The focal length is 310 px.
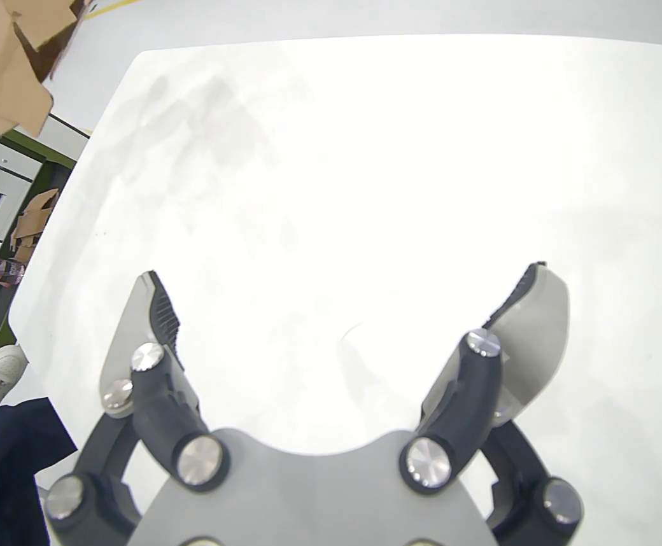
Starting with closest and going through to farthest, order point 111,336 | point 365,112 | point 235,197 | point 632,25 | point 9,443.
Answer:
point 365,112 < point 235,197 < point 111,336 < point 9,443 < point 632,25

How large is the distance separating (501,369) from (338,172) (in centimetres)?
25.9

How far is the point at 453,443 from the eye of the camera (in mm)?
62

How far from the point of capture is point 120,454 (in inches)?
2.96

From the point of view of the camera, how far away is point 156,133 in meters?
0.45

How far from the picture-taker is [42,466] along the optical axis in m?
0.60

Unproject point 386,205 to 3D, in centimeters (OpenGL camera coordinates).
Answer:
(4.8, 6.1, -26.7)

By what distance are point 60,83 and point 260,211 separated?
3.73 metres

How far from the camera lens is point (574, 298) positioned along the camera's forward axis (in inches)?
7.68

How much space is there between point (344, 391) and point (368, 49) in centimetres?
35.1

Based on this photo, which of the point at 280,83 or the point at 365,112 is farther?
the point at 280,83

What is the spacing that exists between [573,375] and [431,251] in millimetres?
125

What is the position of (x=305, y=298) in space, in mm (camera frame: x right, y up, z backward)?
(-26, -23, -284)

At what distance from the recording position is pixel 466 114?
25.0 centimetres

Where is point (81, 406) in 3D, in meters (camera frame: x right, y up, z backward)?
(-0.331, -0.179, -0.389)

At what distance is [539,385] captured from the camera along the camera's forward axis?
0.07 m

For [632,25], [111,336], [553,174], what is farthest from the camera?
[632,25]

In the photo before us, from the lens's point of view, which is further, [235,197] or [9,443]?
[9,443]

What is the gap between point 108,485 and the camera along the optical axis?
0.225ft

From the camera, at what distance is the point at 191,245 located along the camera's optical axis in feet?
1.20

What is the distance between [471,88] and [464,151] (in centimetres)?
6.4

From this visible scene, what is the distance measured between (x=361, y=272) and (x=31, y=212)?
1.16 metres
